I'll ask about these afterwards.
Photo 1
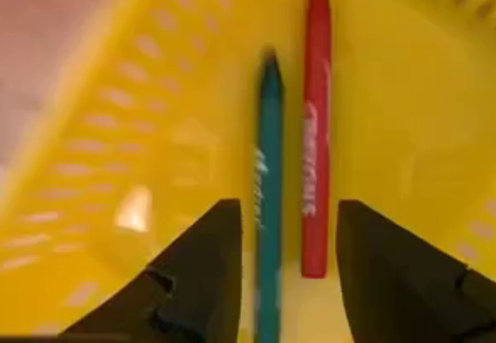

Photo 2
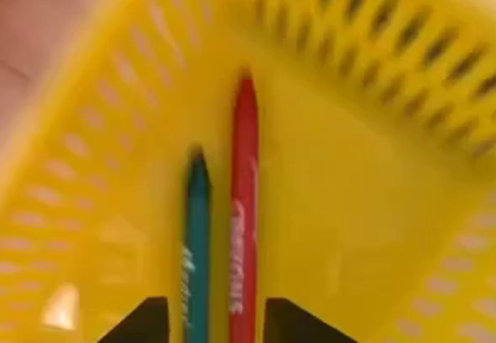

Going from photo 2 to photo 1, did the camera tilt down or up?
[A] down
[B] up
A
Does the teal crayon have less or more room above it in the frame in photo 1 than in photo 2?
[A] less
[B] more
A
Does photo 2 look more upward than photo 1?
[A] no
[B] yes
B
